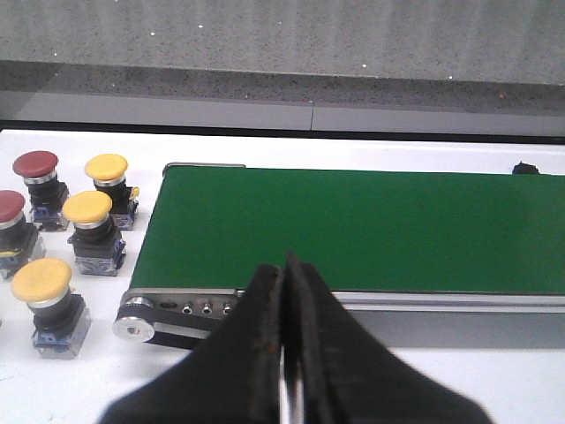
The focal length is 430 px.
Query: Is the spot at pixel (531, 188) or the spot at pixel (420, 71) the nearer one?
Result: The spot at pixel (531, 188)
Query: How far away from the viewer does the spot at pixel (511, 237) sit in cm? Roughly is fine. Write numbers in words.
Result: Thirty-seven centimetres
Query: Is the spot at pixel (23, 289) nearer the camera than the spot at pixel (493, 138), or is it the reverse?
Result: The spot at pixel (23, 289)
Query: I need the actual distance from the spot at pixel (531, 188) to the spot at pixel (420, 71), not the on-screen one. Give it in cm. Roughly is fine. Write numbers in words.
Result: Twenty-two centimetres
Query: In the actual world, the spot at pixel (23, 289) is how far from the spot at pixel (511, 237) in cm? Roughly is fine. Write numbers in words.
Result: Thirty-eight centimetres
